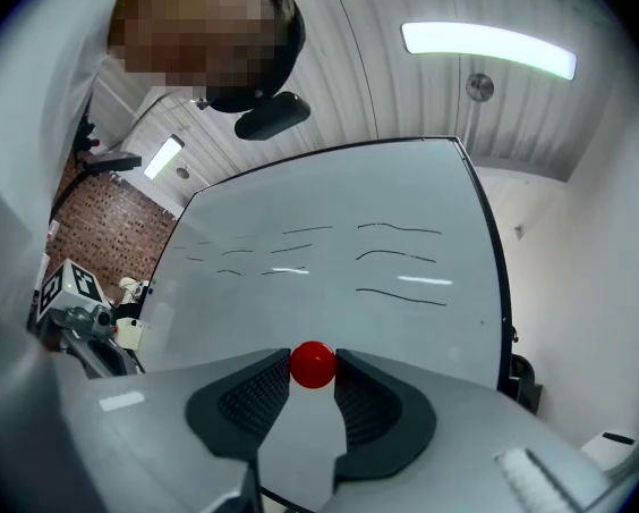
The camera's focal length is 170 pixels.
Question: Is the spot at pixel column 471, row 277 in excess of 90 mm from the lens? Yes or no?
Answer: yes

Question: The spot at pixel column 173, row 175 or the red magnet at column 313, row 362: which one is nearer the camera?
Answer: the red magnet at column 313, row 362

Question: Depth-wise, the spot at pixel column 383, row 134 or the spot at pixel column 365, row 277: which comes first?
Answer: the spot at pixel column 365, row 277

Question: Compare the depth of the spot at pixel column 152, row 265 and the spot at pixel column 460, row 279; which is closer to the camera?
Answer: the spot at pixel column 460, row 279

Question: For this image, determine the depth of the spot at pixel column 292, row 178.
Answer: 498 mm

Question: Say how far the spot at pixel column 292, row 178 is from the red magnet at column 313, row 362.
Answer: 510 mm

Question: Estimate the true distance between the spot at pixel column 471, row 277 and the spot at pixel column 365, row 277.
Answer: 178 mm

